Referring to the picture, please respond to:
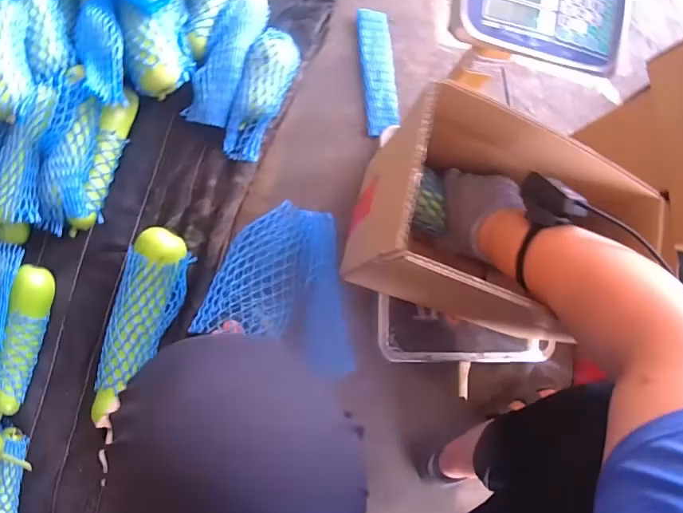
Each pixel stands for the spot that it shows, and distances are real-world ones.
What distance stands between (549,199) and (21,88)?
61.6cm

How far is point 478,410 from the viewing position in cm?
74.1

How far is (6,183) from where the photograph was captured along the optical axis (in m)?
0.54

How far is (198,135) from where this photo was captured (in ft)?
2.31

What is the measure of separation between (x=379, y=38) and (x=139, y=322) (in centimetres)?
60.4

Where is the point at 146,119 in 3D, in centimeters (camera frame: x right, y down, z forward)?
(-29.9, -21.9, 70.2)

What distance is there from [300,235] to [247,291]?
0.11 meters

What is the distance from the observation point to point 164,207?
2.254 feet

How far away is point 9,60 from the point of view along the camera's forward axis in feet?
1.60

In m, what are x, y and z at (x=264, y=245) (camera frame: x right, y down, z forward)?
(-0.109, -0.017, 0.696)

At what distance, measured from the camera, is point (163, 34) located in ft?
2.02

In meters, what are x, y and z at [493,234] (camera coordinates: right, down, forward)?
(0.160, -0.025, 0.499)

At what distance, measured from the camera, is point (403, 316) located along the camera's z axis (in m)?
0.68

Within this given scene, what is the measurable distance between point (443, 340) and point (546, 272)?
11.58 inches

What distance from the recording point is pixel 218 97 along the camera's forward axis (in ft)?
2.21

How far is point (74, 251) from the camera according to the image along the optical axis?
0.66 meters

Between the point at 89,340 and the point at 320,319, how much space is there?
0.35m
